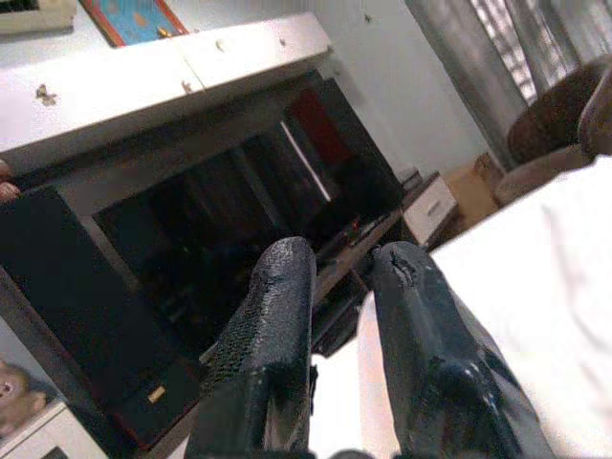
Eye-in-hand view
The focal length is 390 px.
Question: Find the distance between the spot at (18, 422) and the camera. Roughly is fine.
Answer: ~107 cm

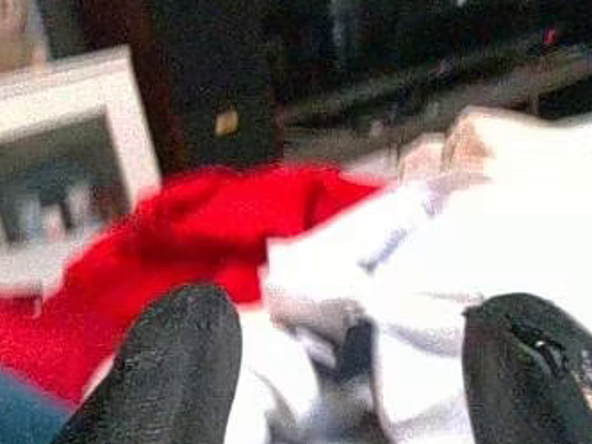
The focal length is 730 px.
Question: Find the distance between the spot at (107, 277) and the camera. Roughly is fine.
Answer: ~48 cm

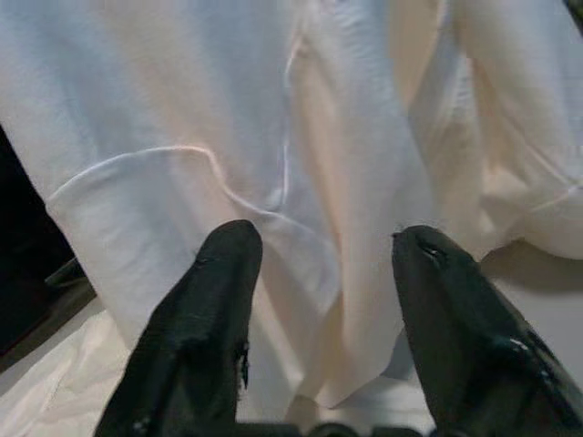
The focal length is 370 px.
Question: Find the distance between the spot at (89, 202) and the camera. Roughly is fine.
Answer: ~11 cm

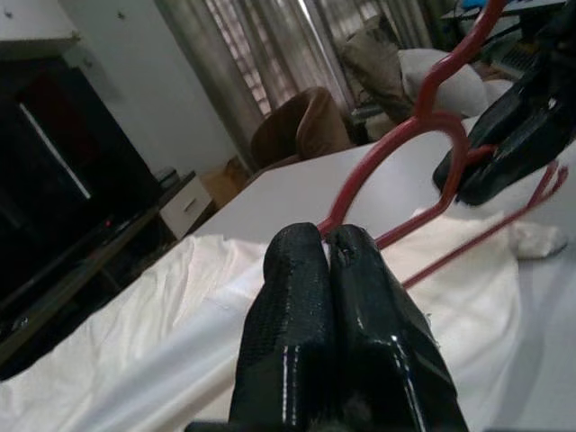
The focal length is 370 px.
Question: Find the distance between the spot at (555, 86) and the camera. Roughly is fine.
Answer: ~19 cm

